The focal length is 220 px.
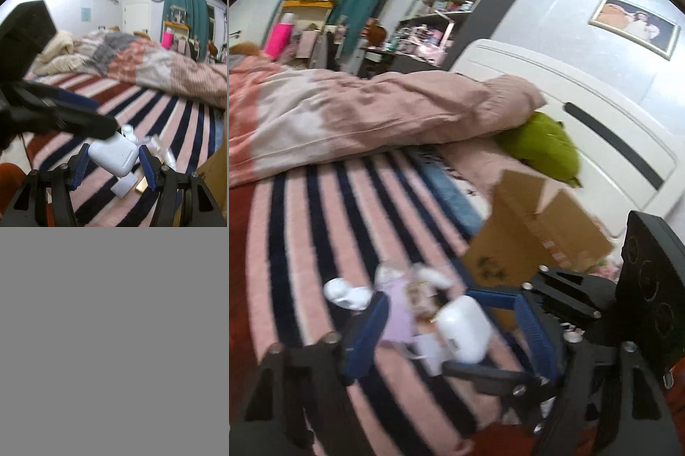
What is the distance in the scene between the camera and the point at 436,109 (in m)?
0.478

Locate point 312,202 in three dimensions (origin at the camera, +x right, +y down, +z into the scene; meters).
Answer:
(-0.248, -0.047, 0.309)

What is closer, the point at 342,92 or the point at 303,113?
the point at 303,113

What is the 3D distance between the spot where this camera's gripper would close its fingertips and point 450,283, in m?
0.183

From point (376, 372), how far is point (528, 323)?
0.183m

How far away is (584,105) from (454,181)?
697 millimetres

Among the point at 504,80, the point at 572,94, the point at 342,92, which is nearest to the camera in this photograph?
the point at 342,92

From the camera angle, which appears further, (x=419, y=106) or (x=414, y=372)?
(x=419, y=106)

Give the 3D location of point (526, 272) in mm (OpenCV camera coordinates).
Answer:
(91, 58, 266)

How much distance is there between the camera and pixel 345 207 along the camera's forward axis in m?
0.340

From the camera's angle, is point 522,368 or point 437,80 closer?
point 522,368

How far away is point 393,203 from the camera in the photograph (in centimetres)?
40.5

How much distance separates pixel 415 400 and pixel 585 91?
1.121m

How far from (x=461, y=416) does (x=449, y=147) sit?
26.03 inches

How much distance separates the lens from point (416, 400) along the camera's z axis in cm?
17.5

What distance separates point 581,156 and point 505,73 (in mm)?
653

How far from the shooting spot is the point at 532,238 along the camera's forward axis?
22.2 centimetres

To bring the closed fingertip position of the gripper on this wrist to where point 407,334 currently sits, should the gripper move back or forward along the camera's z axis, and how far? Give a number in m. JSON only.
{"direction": "forward", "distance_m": 0.085}

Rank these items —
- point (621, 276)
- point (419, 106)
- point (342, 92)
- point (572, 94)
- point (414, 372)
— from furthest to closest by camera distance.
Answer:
1. point (572, 94)
2. point (419, 106)
3. point (342, 92)
4. point (414, 372)
5. point (621, 276)

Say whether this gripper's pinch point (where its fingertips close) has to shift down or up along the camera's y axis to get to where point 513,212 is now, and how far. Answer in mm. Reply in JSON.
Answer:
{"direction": "up", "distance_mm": 59}

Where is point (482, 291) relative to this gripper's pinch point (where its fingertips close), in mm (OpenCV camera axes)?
(24, 11, 40)

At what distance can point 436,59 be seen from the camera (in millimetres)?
1190

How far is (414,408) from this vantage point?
165mm

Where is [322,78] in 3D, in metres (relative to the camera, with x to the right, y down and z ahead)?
(-0.337, -0.390, 0.370)

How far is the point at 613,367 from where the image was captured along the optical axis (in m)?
0.063

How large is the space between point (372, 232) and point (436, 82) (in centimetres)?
43.0

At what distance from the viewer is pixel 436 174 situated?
566mm
